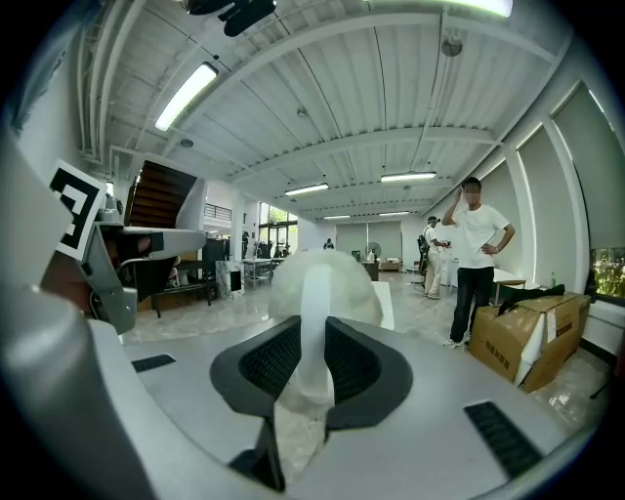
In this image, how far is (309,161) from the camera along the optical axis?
284.9 cm

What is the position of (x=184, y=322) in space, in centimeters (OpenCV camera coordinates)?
(-182.7, 109.5, 154.5)

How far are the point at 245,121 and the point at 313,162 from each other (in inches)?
61.96

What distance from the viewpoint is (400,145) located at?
2.110 meters

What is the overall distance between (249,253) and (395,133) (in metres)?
4.780

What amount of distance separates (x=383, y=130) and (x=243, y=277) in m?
3.889

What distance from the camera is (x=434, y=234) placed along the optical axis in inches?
106.41

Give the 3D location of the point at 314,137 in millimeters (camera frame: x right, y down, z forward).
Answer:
(22, -1800, 2141)

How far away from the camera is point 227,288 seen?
274.4 cm

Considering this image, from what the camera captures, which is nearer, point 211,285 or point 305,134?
point 305,134

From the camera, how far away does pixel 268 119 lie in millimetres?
1702

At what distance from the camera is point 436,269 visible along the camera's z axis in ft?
8.597

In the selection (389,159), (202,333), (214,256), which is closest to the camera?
(202,333)

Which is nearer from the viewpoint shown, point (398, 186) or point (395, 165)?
point (395, 165)

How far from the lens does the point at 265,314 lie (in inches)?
86.04

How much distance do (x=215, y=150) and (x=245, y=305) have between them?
301.3 centimetres

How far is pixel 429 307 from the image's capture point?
86.38 inches
